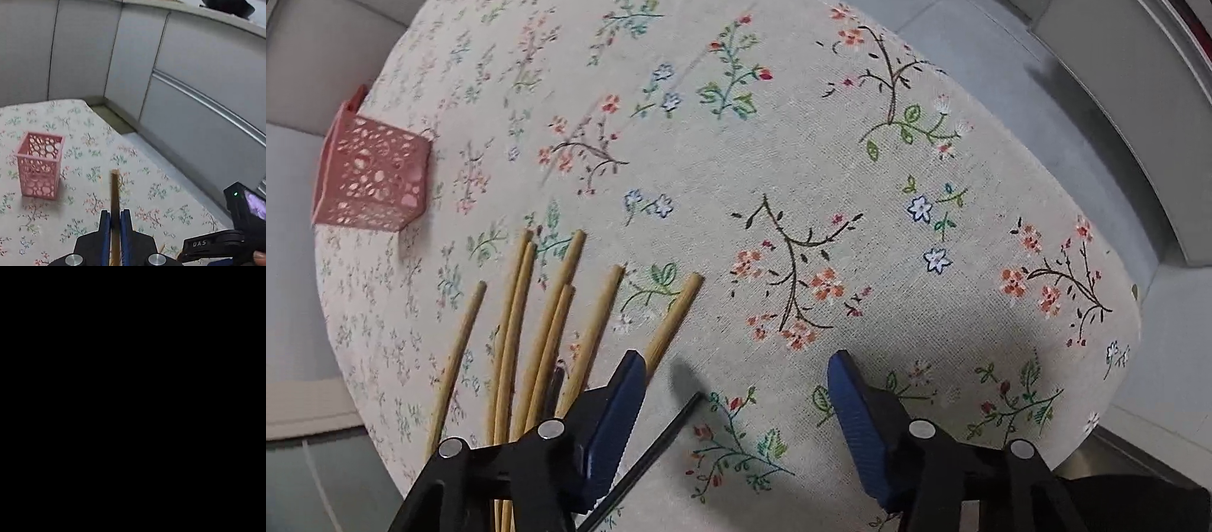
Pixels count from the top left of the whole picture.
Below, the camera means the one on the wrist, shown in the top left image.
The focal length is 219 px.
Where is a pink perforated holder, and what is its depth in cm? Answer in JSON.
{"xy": [40, 165], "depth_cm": 34.6}
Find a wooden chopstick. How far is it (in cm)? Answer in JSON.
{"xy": [115, 192], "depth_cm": 13.0}
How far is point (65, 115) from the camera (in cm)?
65.5
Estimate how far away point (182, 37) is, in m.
0.848
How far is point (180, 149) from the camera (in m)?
1.046
